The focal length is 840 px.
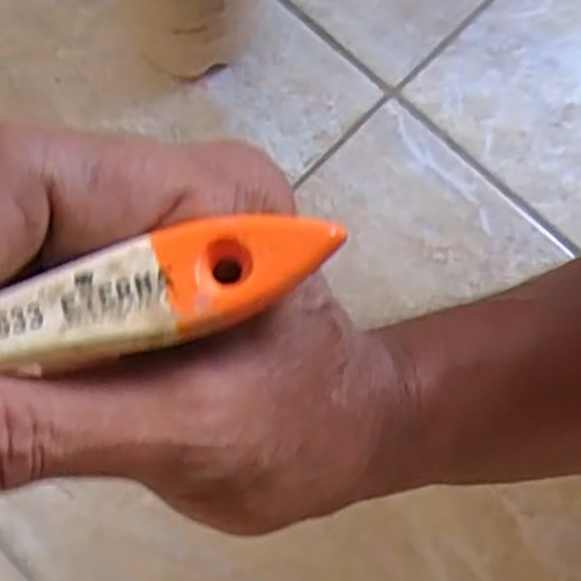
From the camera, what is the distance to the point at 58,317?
15.8 cm

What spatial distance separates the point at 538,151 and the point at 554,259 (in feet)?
0.220

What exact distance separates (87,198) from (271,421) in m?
0.059

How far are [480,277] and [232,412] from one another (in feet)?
1.138

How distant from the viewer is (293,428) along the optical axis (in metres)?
0.180

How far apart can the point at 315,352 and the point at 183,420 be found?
0.036 meters

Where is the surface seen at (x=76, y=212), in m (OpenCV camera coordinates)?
(-0.040, -0.014, 0.158)

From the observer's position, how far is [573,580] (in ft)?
1.439

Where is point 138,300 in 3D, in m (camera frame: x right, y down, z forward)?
(-0.029, 0.002, 0.159)

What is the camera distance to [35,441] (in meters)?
0.156

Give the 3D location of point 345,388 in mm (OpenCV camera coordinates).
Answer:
(13, 23, 193)

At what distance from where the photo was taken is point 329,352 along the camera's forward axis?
0.189 m

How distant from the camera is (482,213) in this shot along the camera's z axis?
497mm

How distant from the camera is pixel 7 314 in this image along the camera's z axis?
157 mm

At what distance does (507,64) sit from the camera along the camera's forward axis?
0.524 meters

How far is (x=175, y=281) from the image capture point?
16.0 centimetres
